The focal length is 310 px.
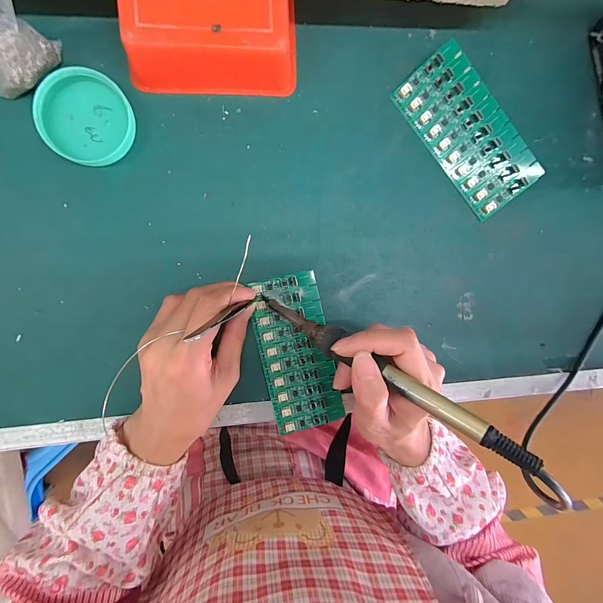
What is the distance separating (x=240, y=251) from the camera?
0.270 meters

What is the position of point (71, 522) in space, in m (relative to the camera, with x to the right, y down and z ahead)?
(-0.158, 0.151, 0.213)

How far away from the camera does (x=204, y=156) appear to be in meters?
0.259

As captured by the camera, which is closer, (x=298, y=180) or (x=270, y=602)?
(x=270, y=602)

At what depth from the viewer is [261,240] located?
0.271 metres

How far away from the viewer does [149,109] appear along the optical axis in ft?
0.822

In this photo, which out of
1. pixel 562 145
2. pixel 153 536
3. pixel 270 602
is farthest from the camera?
pixel 562 145

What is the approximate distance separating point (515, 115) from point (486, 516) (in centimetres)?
36.2

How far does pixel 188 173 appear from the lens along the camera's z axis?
25.9 cm

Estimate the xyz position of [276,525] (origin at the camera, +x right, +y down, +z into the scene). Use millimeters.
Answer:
(-21, 190, 263)

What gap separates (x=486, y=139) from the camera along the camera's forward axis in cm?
27.1

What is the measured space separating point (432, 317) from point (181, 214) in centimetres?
24.5

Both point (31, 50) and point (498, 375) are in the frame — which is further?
point (498, 375)

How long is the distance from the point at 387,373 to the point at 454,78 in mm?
253

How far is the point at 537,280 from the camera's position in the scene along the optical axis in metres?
0.309

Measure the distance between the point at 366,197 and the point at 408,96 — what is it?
0.091m

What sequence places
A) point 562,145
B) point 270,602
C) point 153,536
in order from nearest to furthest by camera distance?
point 270,602 → point 153,536 → point 562,145

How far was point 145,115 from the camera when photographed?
0.250m

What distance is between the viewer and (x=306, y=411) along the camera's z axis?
0.928 ft

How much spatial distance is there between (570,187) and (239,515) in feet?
1.449

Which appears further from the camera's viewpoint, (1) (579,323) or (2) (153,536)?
(1) (579,323)

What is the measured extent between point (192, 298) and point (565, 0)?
41.7cm

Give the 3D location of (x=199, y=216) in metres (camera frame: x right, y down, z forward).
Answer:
(-0.087, -0.072, 0.264)
